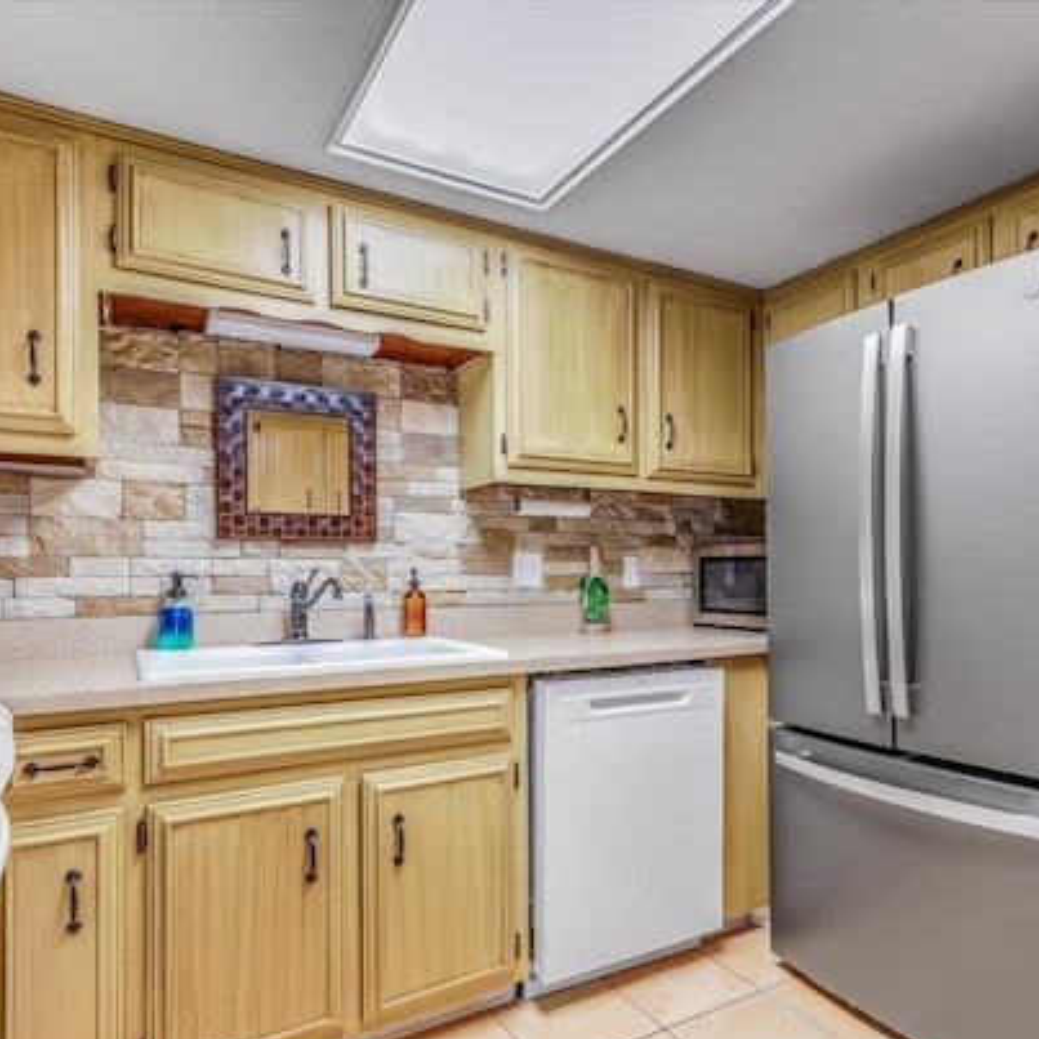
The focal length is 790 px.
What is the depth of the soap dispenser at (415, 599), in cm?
241.8
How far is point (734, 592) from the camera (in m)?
2.738
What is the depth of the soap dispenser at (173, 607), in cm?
204.3
